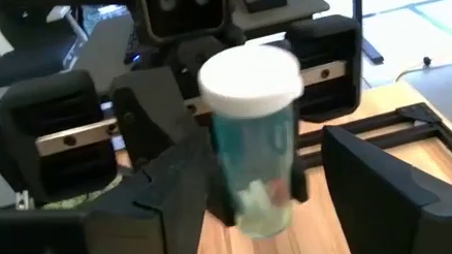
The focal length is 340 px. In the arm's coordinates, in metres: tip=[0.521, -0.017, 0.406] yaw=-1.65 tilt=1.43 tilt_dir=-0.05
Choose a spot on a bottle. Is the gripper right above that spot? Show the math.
Bottle: at (252, 154)
Going straight down, the gripper lands at: (272, 138)
Offset right in the picture ≈ -0.006 m
Offset up in the picture ≈ -0.018 m
Picture right, in the arm's axes = (cos(yaw), sin(yaw)) = (cos(-1.65), sin(-1.65)) = (-0.079, -0.997)
Picture up, in the arm's axes = (-sin(yaw), cos(yaw)) = (0.997, -0.079)
Move = offset right × picture right + offset up × picture up = -0.006 × (-0.079, -0.997) + (-0.018) × (0.997, -0.079) = (-0.017, 0.007) m
Target = tip + move = (0.521, -0.017) + (-0.017, 0.007) = (0.504, -0.010) m
Distance to move = √((-0.017)² + 0.007²) = 0.018 m
Lined up (within 0.02 m)? 0.018 < 0.02, so yes
